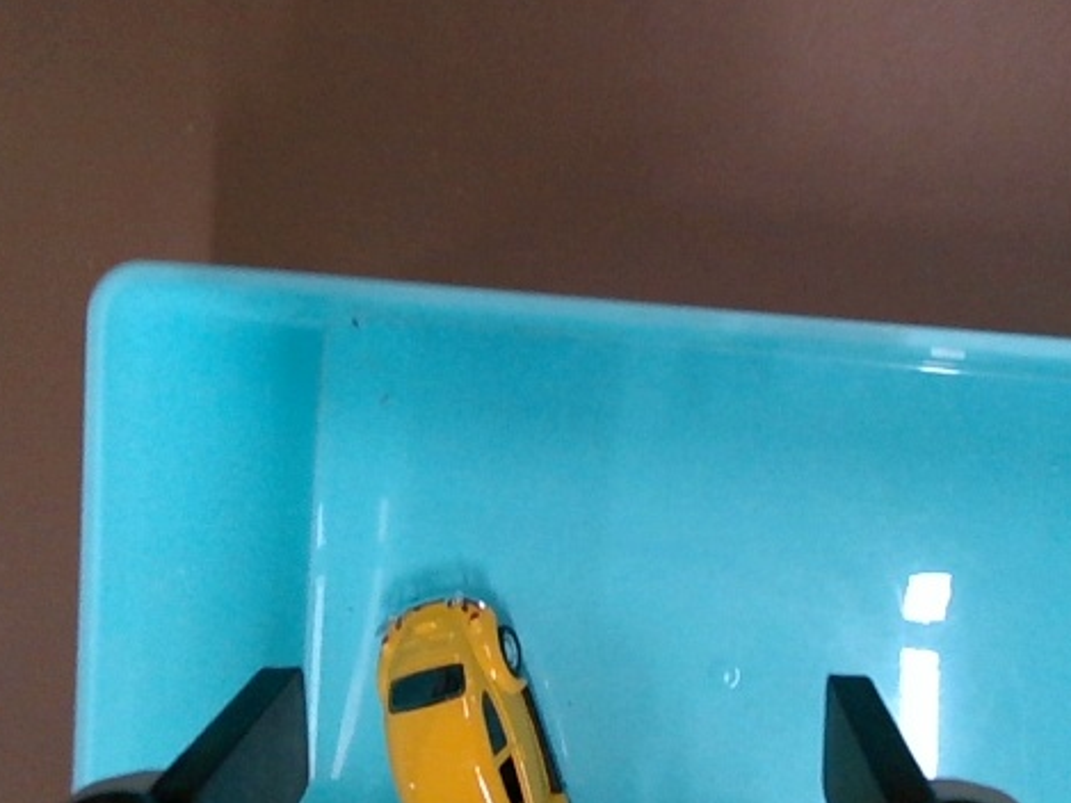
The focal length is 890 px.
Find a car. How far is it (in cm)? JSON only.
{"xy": [478, 753], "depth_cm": 27.7}
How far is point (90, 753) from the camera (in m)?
0.208
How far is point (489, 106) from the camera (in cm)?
29.7
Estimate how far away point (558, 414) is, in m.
0.298
